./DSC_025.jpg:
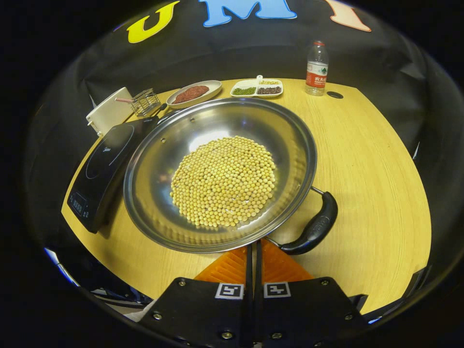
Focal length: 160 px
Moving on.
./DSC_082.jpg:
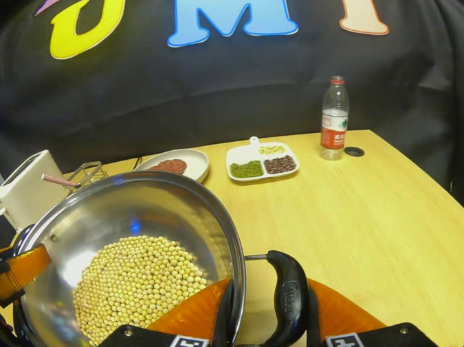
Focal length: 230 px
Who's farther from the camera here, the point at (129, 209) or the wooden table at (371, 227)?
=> The wooden table at (371, 227).
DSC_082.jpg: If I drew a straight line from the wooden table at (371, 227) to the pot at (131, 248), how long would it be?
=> 13.9 inches.
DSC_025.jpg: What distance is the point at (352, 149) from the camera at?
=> 9.0 inches.
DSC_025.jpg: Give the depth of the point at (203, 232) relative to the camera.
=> 6.9 inches.
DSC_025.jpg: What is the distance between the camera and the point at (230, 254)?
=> 4.5 inches.
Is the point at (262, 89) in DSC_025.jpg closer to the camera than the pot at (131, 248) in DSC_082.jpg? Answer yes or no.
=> No.
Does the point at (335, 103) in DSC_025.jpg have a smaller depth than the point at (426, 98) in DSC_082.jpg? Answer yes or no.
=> Yes.
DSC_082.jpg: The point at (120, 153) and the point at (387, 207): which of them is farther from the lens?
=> The point at (120, 153).
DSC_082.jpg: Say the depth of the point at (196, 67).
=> 21.1 inches.
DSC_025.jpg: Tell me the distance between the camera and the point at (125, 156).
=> 11.4 inches.
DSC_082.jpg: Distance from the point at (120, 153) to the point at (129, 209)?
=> 19.5 inches.
